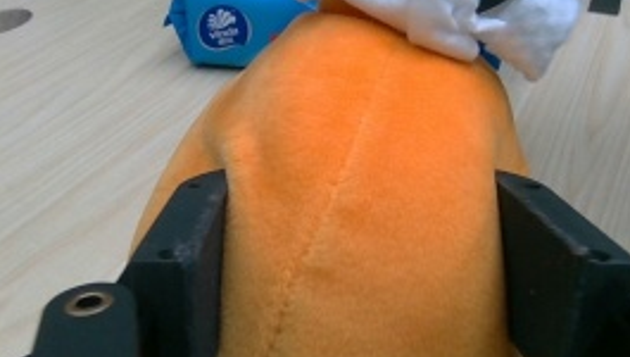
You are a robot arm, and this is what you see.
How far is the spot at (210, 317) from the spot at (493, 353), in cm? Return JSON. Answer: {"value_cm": 4.5}
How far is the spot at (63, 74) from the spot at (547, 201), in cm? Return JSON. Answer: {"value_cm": 35.1}
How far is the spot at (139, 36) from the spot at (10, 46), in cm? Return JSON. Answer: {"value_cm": 9.9}
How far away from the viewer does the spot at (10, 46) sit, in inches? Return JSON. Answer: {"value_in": 15.4}
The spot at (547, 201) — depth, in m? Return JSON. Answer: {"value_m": 0.085}
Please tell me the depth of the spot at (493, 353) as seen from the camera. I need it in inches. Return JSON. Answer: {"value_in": 3.3}
